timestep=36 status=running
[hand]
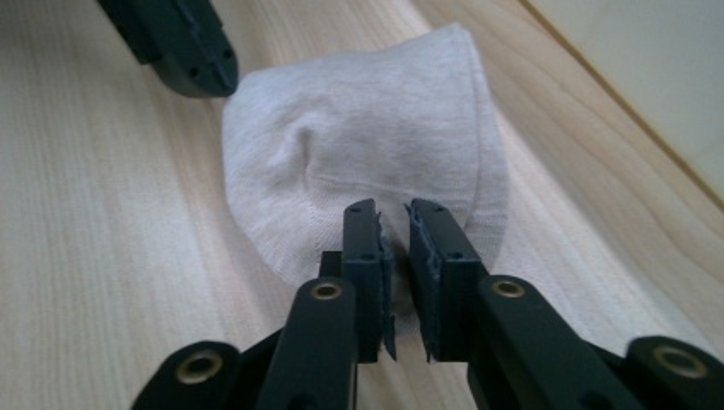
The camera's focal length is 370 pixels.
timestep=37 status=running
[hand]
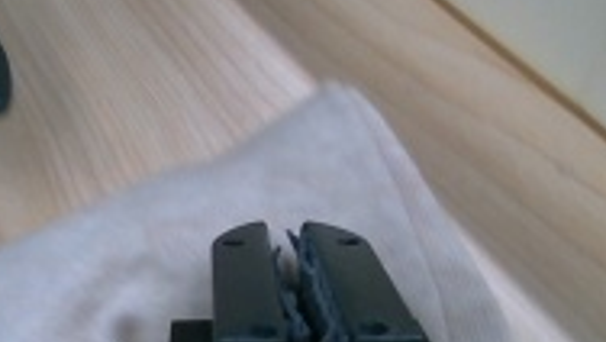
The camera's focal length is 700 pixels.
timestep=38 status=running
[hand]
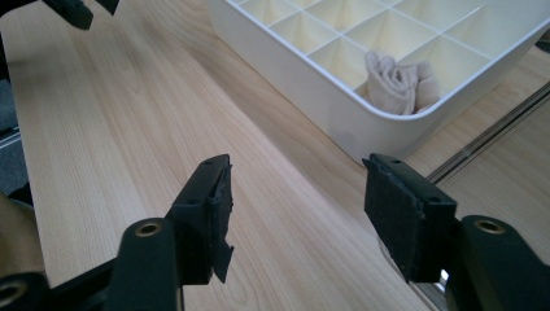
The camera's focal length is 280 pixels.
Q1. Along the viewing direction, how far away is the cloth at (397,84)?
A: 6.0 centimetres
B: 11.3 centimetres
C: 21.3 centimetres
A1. C

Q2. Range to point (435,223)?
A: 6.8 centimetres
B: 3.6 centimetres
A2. A

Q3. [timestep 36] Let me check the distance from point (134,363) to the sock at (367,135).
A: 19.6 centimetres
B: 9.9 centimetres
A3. B

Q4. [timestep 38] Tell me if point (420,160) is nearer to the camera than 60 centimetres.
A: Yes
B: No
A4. A

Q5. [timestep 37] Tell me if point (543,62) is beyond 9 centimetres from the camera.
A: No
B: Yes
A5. B

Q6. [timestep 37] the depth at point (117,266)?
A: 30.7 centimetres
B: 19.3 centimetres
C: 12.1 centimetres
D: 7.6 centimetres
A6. C

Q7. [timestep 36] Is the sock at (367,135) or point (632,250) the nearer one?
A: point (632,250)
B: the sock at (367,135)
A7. B

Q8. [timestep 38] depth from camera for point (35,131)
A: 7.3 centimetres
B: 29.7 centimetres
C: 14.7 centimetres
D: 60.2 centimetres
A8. B

